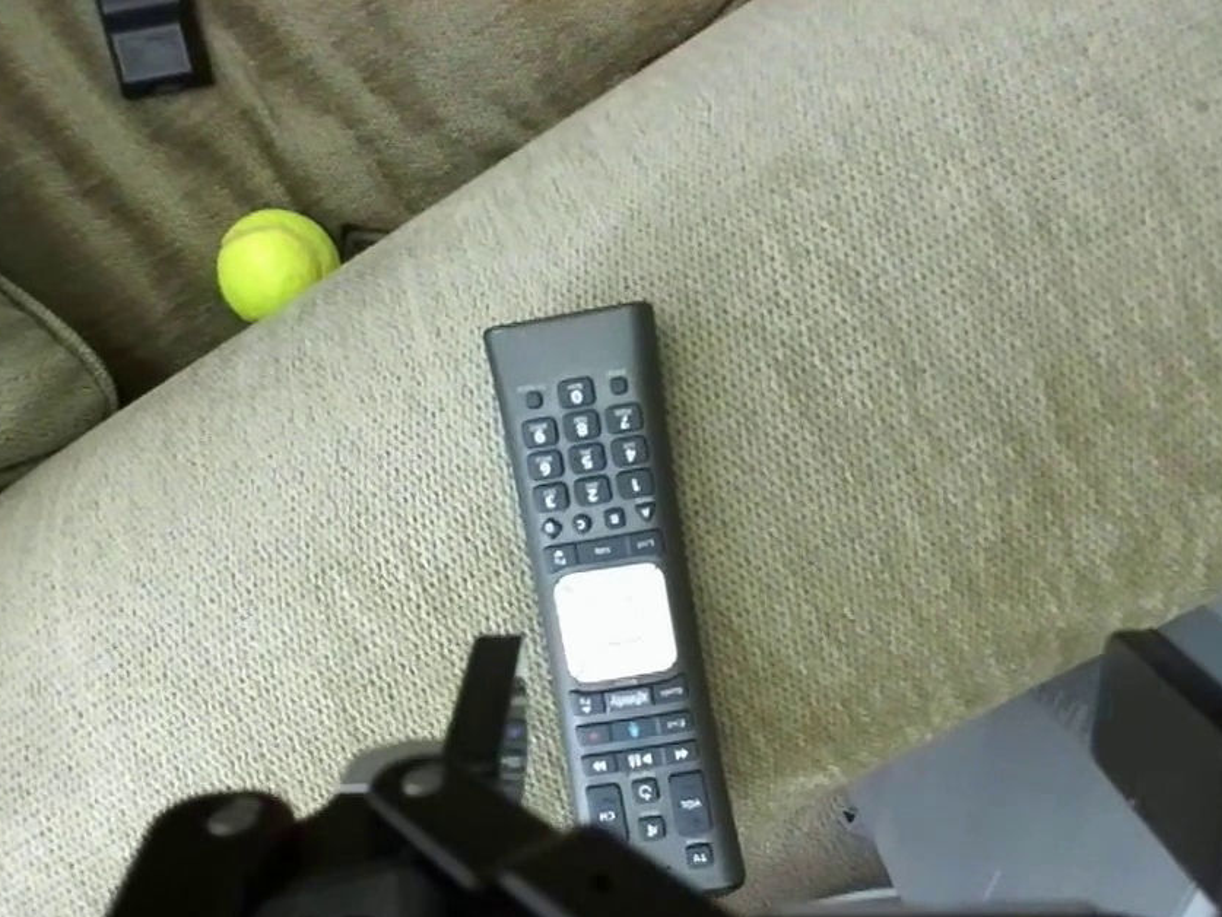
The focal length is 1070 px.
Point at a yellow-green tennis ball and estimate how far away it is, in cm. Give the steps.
Location: (281, 257)
Opposite edges: (221, 290), (316, 224)
Size in the image = √((316 - 221)² + (290 - 224)²) = 116 px
Physical size ≈ 5.7 cm
Depth = focal length × physical size / size in the image = 1070 × 5.7 / 116 = 52.6 cm
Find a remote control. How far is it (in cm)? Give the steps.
Location: (573, 362)
Opposite edges: (543, 620), (689, 595)
Size in the image = √((689 - 543)² + (620 - 595)²) = 148 px
Physical size ≈ 4.4 cm
Depth = focal length × physical size / size in the image = 1070 × 4.4 / 148 = 31.8 cm
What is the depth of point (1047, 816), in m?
0.623
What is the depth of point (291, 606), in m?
0.353
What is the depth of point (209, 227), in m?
0.546
